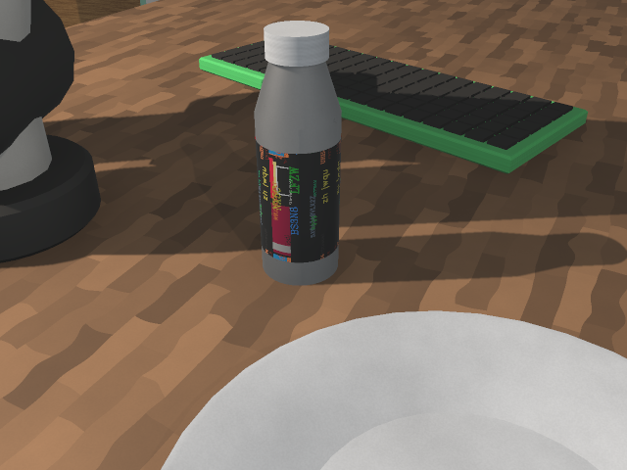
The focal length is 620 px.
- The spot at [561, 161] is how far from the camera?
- around 46.5 cm
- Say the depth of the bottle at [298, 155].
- around 29.3 cm
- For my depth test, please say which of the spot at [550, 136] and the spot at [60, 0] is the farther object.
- the spot at [60, 0]
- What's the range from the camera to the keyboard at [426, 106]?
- around 51.6 cm
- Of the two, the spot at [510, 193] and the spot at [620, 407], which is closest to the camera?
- the spot at [620, 407]
